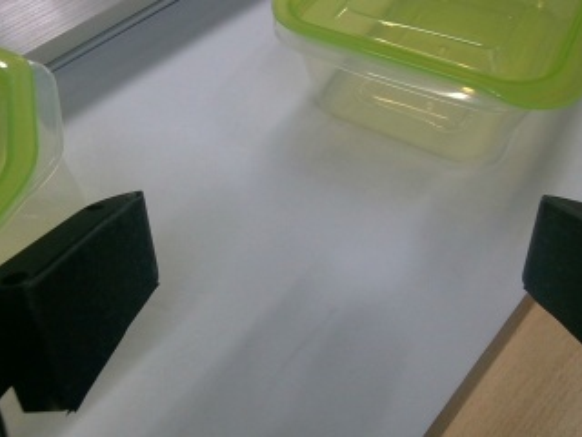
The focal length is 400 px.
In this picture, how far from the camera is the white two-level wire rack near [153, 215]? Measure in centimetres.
No white two-level wire rack in view, so I can't say.

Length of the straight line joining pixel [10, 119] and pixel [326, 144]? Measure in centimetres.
11.4 centimetres

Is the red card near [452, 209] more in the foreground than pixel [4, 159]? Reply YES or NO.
No red card in view, so I can't say.

